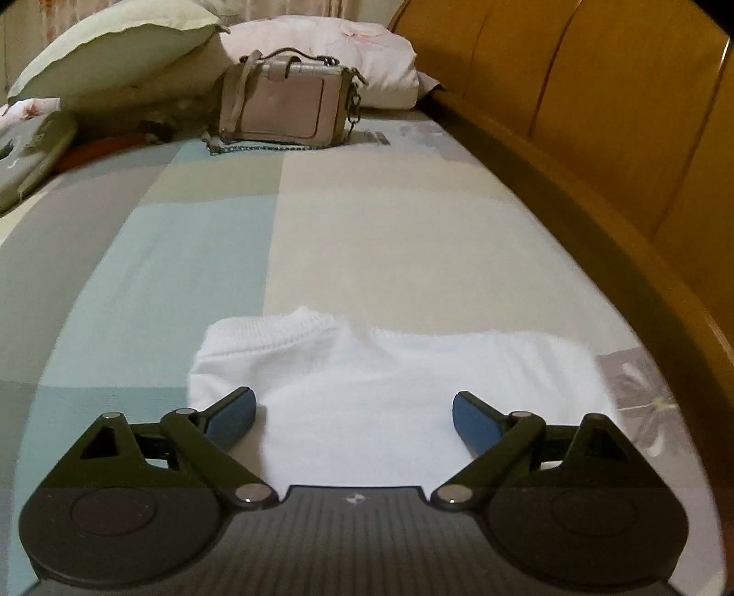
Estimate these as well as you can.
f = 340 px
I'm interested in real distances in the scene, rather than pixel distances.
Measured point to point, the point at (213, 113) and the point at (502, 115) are 0.533 m apart.
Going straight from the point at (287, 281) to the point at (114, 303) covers 0.165 m.
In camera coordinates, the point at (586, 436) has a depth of 0.069 m.
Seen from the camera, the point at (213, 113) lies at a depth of 0.544 m.
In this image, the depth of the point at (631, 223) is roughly 0.239 m.
